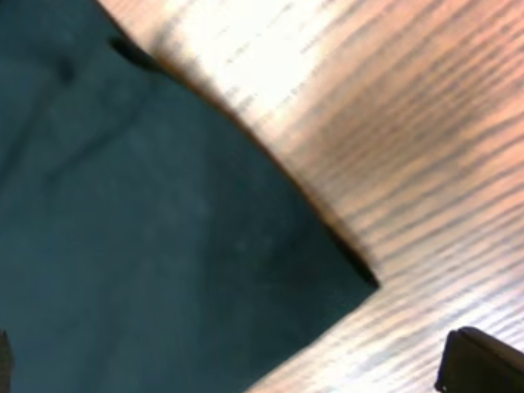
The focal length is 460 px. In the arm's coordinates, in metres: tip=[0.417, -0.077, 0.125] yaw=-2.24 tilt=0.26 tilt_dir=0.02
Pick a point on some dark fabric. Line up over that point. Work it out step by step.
Dark fabric: at (40, 197)
Where the gripper would land: (273, 193)
Offset right in the image ≈ -0.124 m
Offset up in the image ≈ -0.009 m
Image right, in the arm's axes = (cos(yaw), sin(yaw)) = (cos(-2.24), sin(-2.24)) = (-0.620, -0.784)
Image up, in the arm's axes = (-sin(yaw), cos(yaw)) = (0.784, -0.620)
Move = offset right * image right + offset up * image up = -0.124 * (-0.620, -0.784) + (-0.009) * (0.784, -0.620) = (0.070, 0.103) m
Goal = tip + move = (0.417, -0.077) + (0.070, 0.103) = (0.487, 0.026) m
Distance to move = sqrt(0.070^2 + 0.103^2) = 0.125 m
Already lined up (within 0.02 m)? 0.125 >= 0.02, so no
